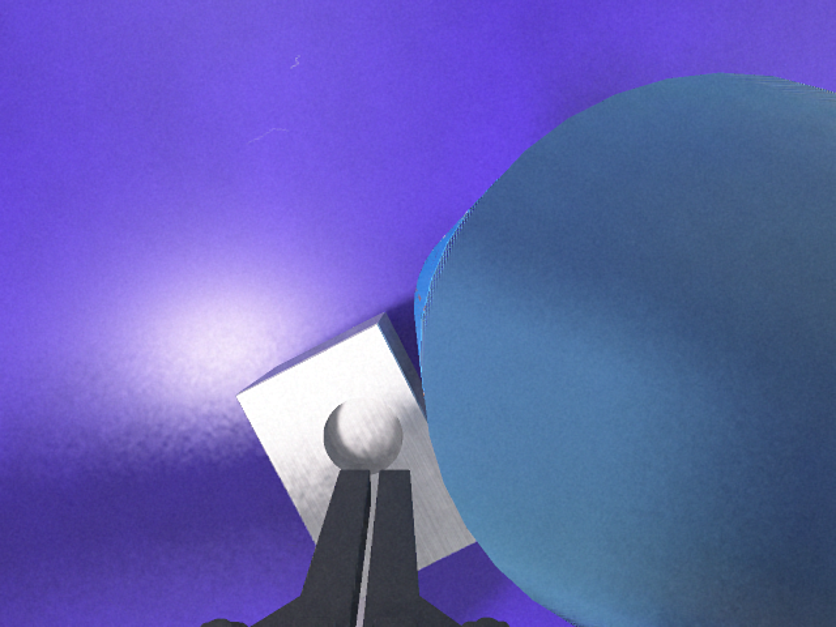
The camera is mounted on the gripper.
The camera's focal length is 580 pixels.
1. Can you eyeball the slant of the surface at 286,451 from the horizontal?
0°
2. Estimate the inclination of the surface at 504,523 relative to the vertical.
26°
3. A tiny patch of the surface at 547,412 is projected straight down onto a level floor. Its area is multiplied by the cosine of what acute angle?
64°
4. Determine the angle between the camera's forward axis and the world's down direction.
4°
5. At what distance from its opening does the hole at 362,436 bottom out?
10 millimetres
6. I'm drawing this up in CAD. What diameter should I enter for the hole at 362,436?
22 millimetres
